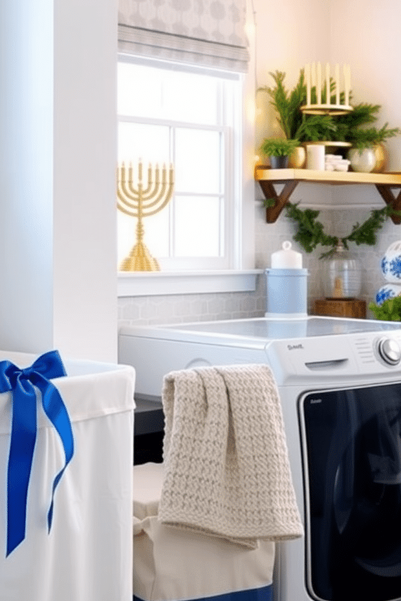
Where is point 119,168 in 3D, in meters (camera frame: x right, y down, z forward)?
(-0.27, -0.43, 3.94)

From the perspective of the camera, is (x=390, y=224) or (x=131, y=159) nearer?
(x=131, y=159)

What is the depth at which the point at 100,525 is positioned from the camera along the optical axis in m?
2.61

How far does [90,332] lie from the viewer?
3215mm

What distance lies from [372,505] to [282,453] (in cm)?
42

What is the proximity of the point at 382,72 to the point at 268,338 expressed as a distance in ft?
6.15

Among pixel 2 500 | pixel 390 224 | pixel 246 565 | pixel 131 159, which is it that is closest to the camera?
pixel 2 500

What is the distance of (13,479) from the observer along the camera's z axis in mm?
2343

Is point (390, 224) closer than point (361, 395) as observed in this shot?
No

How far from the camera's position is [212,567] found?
2.88 metres

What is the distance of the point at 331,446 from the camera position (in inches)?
123

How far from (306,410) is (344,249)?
1.80 meters

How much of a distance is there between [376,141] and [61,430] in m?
2.59

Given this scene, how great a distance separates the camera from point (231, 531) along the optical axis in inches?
112

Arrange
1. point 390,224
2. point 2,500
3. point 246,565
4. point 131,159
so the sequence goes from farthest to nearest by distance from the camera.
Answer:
point 390,224 > point 131,159 > point 246,565 > point 2,500

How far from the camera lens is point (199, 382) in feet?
9.39

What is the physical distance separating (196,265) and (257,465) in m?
1.49

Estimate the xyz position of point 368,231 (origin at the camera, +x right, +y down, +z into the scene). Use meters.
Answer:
(0.66, -0.27, 4.73)

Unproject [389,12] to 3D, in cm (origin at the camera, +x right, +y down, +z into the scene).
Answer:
(74, -113, 470)

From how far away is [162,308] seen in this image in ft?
13.2

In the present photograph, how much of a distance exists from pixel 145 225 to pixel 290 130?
0.81 meters

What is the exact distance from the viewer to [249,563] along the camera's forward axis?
2.94m

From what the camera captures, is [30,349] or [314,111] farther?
[314,111]
